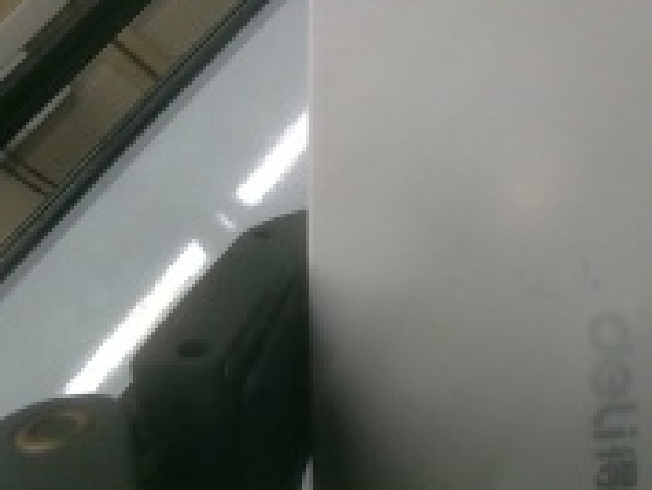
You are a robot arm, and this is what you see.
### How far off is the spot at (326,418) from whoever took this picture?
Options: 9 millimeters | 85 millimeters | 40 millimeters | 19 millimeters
85 millimeters

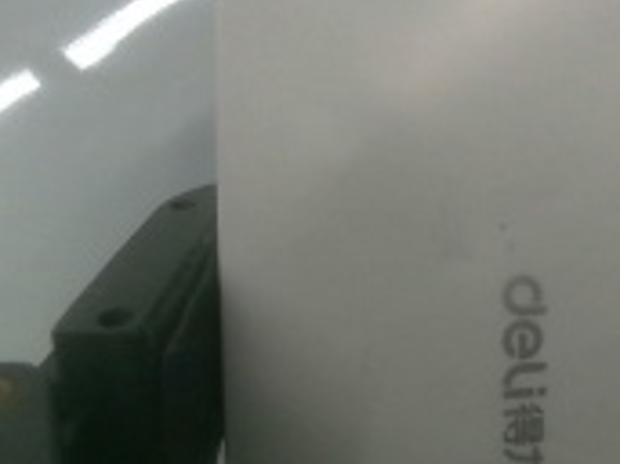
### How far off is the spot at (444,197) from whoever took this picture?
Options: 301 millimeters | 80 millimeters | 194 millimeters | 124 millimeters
80 millimeters

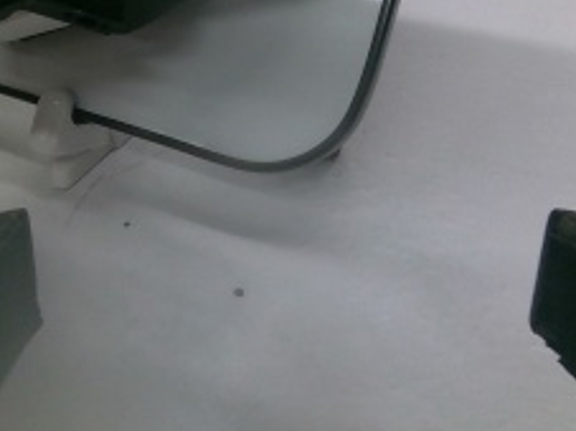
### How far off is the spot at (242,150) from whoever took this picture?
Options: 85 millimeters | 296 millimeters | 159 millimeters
159 millimeters

